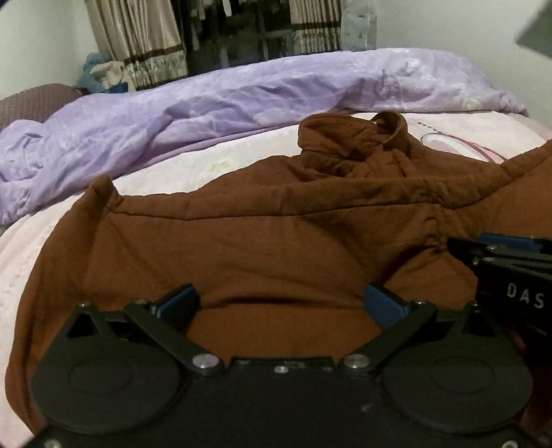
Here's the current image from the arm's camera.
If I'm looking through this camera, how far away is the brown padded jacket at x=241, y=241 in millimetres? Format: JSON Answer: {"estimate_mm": 156}
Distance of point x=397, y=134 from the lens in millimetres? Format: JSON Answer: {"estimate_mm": 221}
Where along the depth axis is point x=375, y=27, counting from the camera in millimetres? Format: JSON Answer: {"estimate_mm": 1632}
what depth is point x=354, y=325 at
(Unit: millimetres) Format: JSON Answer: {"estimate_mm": 124}
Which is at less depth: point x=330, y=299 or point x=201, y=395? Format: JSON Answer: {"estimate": "point x=201, y=395"}
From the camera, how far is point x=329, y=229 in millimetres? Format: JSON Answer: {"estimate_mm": 157}
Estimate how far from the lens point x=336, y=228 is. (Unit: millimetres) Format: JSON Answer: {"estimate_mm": 156}
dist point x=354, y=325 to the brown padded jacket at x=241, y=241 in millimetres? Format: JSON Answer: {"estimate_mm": 82}
